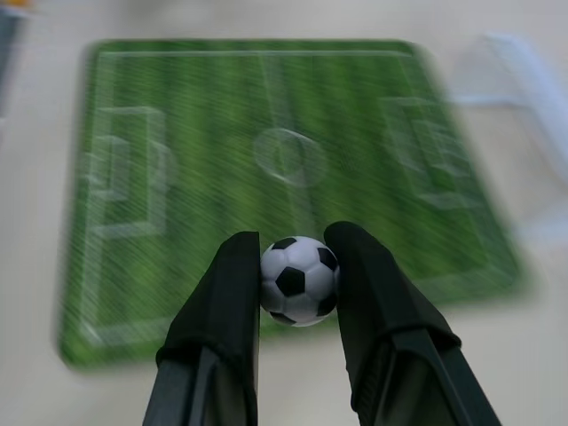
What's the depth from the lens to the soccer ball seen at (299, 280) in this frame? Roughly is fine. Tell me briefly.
Around 8 centimeters.
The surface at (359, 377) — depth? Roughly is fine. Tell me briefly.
Looks like 7 centimeters.
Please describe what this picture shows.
A black gripper holds a small black and white soccer ball above a green mat marked as a soccer pitch, with a blurred white structure to the right.
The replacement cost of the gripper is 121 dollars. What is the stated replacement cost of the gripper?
121 dollars
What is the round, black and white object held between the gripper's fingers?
A miniature soccer ball
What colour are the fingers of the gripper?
The fingers of the gripper are black.
